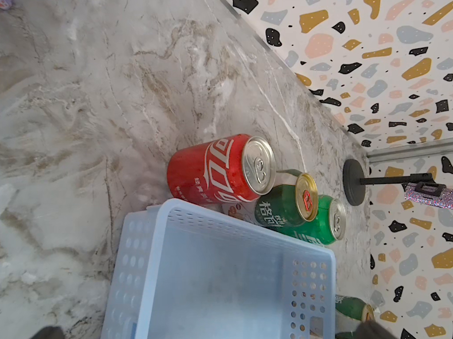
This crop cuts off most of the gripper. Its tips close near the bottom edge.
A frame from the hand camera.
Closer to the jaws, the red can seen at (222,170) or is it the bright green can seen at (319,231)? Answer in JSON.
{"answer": "red can"}
